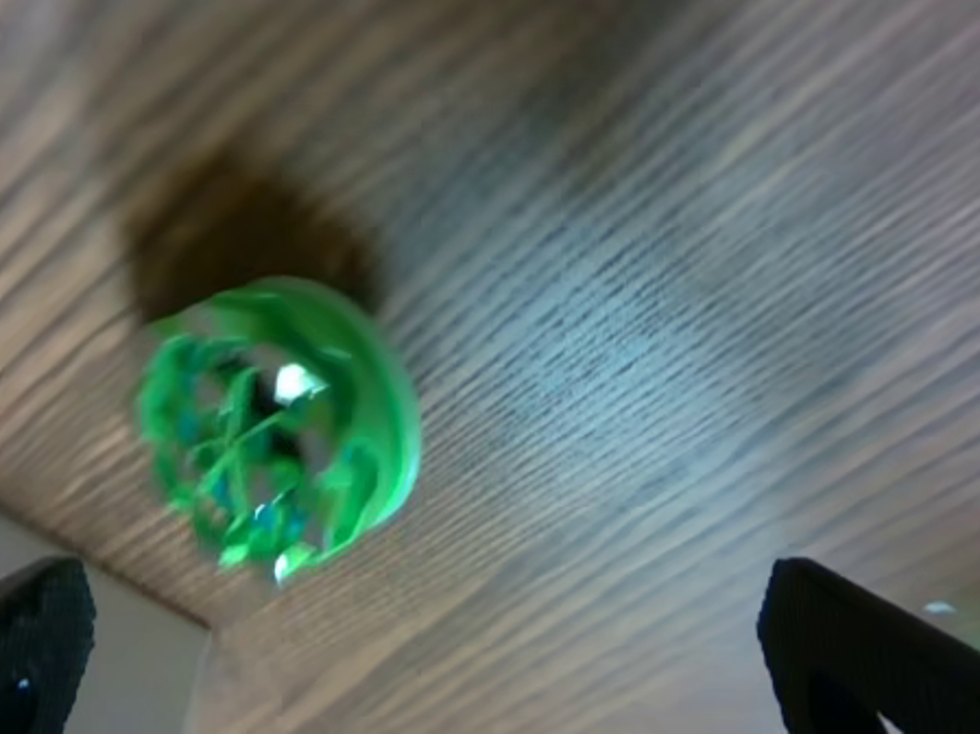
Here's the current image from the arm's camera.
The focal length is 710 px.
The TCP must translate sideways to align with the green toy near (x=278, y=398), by 2cm left.
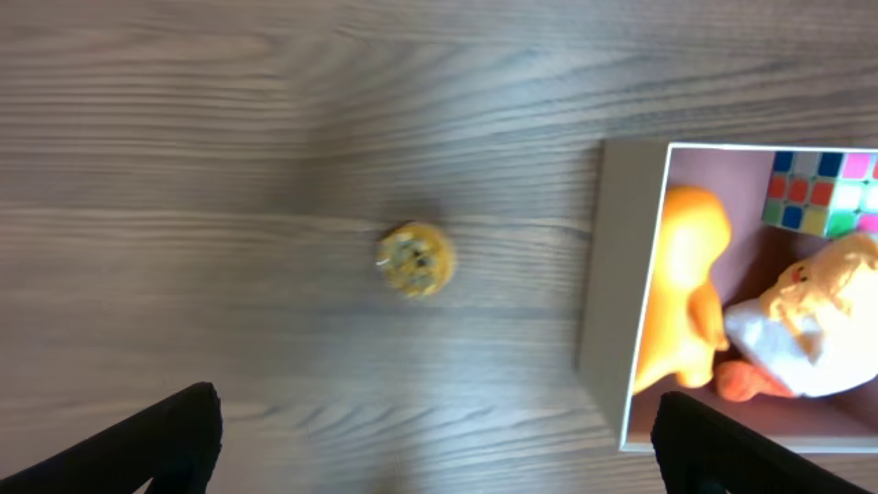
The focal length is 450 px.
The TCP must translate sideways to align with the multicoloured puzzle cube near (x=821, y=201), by 25cm right.
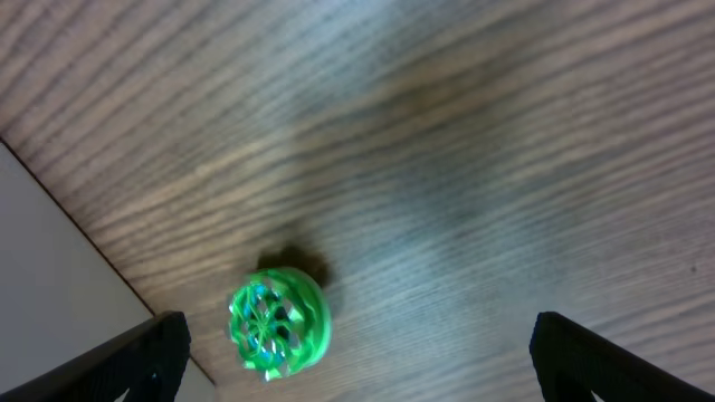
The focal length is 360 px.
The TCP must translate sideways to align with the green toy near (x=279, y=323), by 4cm left.
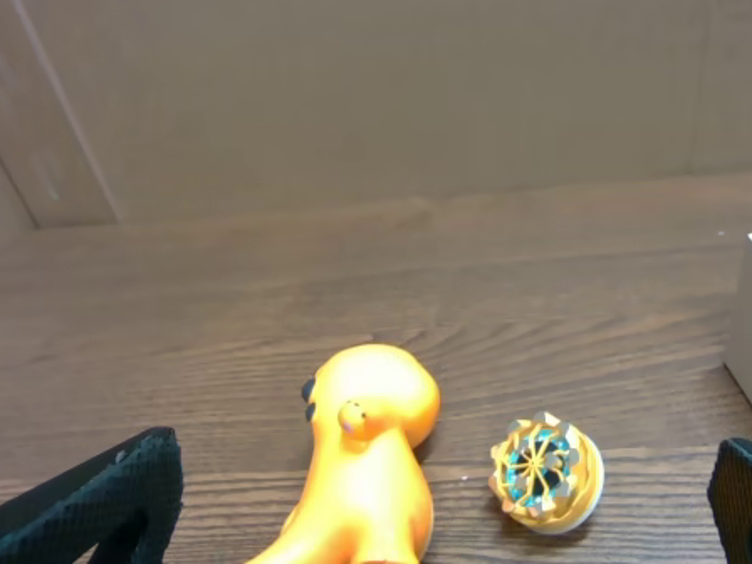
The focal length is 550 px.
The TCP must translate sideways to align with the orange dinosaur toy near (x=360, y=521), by 3cm left.
